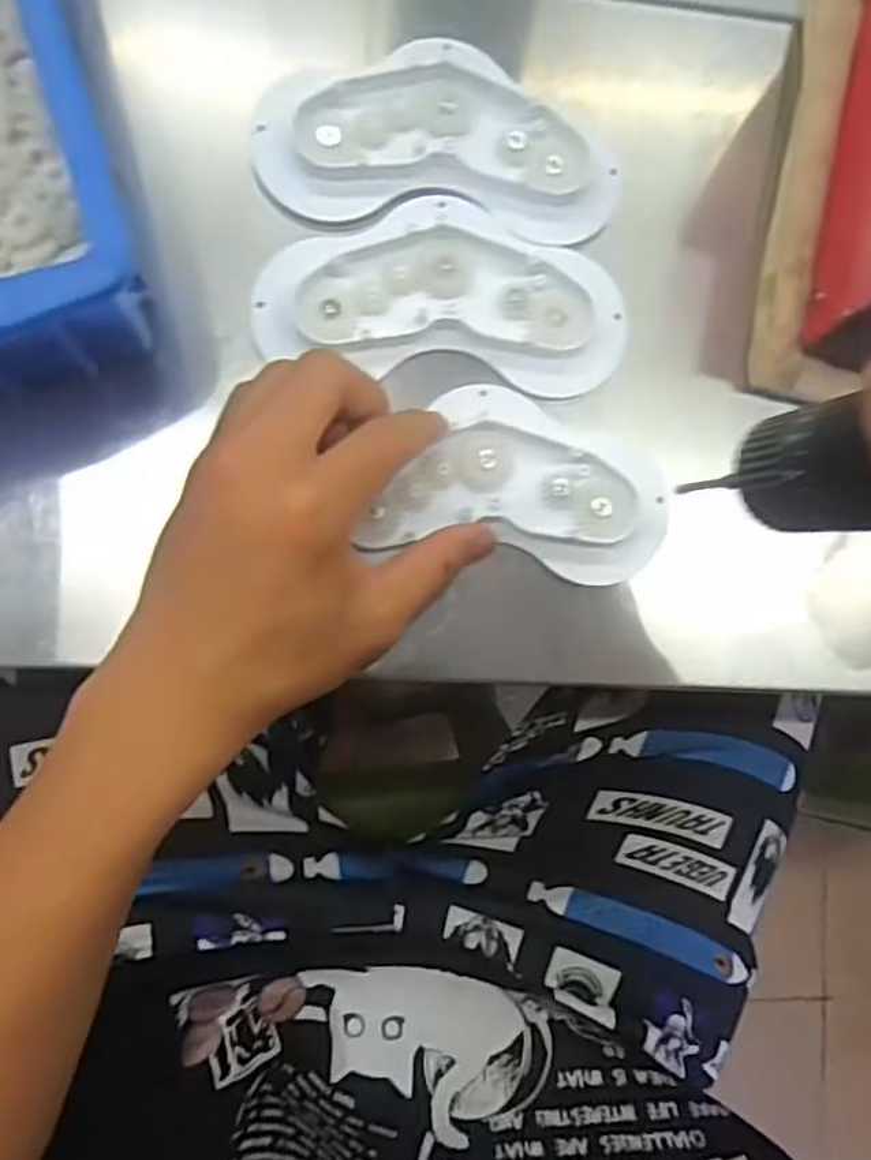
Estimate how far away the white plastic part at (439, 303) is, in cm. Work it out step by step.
Endpoints: (258, 275), (628, 327)
Physical size ≈ 15.2 cm
Apparent size = sqrt((628 - 258)^2 + (327 - 275)^2) = 374 px
Focal length ≈ 780 px
Depth = focal length * physical size / apparent size = 780 * 15.2 / 374 = 31.7 cm
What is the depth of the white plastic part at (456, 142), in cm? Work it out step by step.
Endpoints: (251, 139), (617, 170)
Physical size ≈ 15.1 cm
Apparent size = sqrt((617 - 251)^2 + (170 - 139)^2) = 367 px
Depth = focal length * physical size / apparent size = 780 * 15.1 / 367 = 32.1 cm
